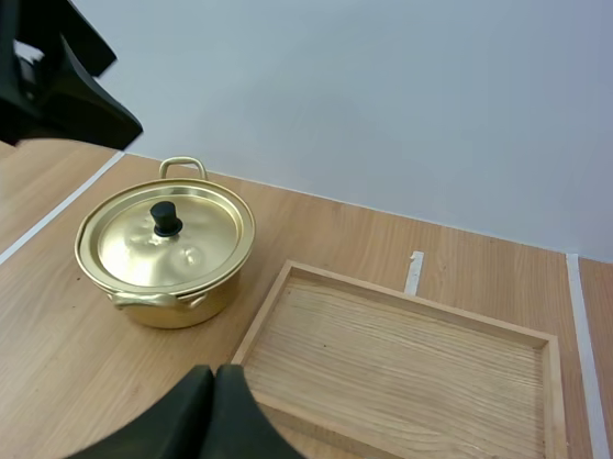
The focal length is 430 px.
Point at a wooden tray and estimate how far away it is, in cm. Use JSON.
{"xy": [438, 392], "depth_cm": 36.3}
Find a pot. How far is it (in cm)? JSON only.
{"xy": [165, 246], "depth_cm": 39.5}
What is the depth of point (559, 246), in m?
0.486
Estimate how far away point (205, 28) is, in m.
0.468
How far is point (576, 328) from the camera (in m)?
0.415
